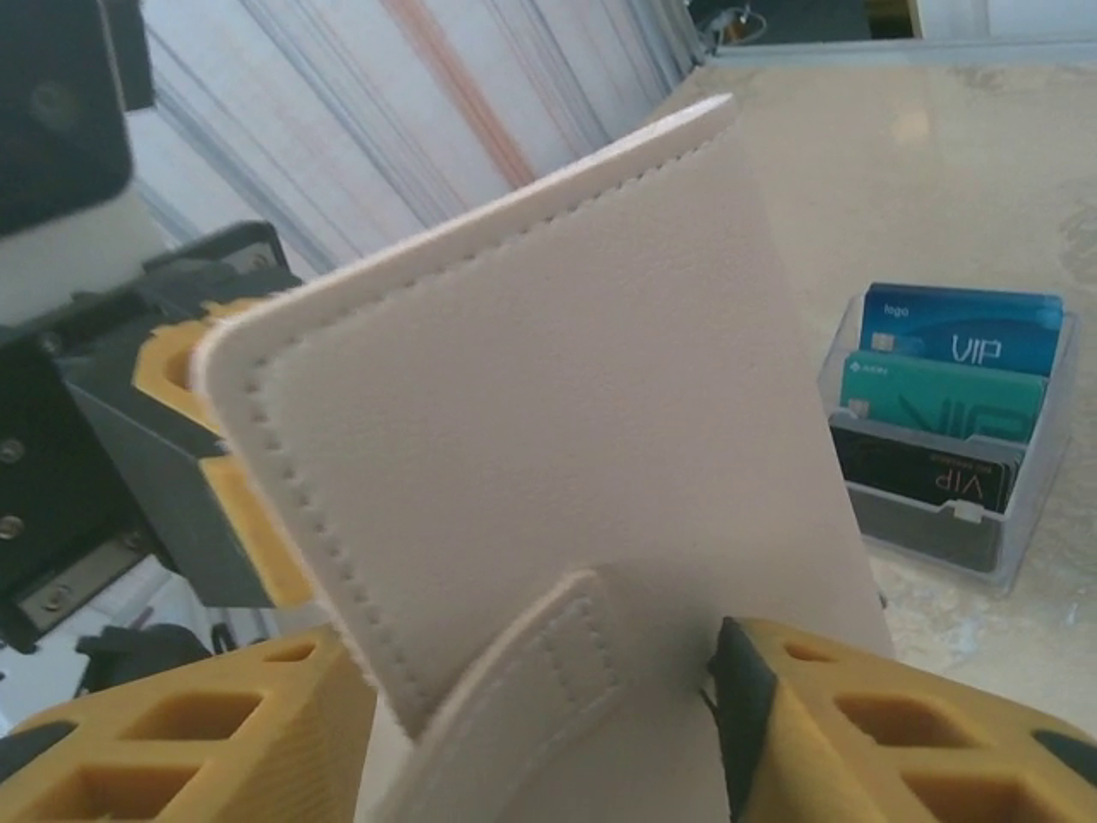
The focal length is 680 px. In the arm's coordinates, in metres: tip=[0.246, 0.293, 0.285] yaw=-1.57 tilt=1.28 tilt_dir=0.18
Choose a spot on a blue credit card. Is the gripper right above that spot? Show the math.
Blue credit card: pixel (991, 330)
Where the gripper would land: (549, 650)
Gap right in the image ≈ 0.125 m
Gap up in the image ≈ 0.208 m
Image right, in the arm's axes = (cos(yaw), sin(yaw)) = (cos(-1.57), sin(-1.57)) = (0.001, -1.000)
Image up, in the arm's axes = (-sin(yaw), cos(yaw)) = (1.000, 0.001)
Move = gap right × image right + gap up × image up = 0.125 × (0.001, -1.000) + 0.208 × (1.000, 0.001) = (0.208, -0.125) m
Goal = tip + move = (0.246, 0.293) + (0.208, -0.125) = (0.454, 0.168) m
Distance to move = √(0.208² + (-0.125)²) = 0.243 m
Lined up (within 0.02 m)? 0.243 ≥ 0.02, so no
